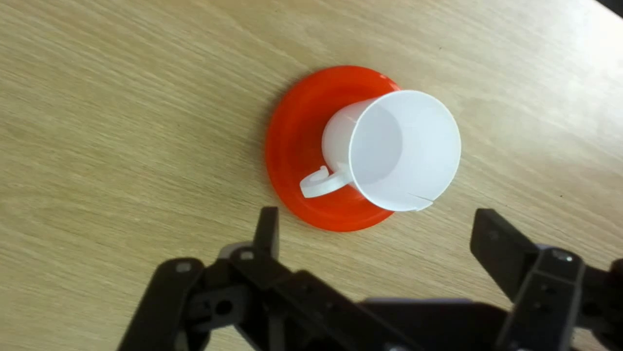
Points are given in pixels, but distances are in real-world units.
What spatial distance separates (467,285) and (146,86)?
1.120 ft

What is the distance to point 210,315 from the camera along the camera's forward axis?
0.11m

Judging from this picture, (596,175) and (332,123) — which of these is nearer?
(332,123)

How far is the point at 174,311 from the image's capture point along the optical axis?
0.09 meters

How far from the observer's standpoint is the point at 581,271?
108 millimetres

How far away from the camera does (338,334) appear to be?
0.07 metres

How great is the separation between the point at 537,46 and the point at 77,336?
0.47m

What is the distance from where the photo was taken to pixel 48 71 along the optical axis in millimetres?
251

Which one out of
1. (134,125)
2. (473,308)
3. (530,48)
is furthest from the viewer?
(530,48)

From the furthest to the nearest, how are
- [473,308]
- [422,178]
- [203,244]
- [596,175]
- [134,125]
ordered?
[596,175] > [203,244] > [134,125] > [422,178] > [473,308]

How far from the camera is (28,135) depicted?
256mm

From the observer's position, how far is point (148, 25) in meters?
0.26

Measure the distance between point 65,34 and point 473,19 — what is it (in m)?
0.32

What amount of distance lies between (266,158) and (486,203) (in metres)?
0.22

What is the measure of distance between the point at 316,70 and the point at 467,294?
0.867 feet

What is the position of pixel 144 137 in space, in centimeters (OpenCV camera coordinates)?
(-12.7, -3.0, 27.1)

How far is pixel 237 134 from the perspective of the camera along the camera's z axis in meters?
0.28

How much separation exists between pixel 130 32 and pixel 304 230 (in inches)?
7.98

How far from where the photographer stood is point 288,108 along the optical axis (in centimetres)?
28.0

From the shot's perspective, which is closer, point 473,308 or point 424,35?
point 473,308

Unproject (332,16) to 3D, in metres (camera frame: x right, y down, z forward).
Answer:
(0.016, -0.127, 0.283)

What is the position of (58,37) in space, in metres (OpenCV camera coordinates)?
(-0.176, -0.097, 0.248)

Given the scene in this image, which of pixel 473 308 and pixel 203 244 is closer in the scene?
pixel 473 308
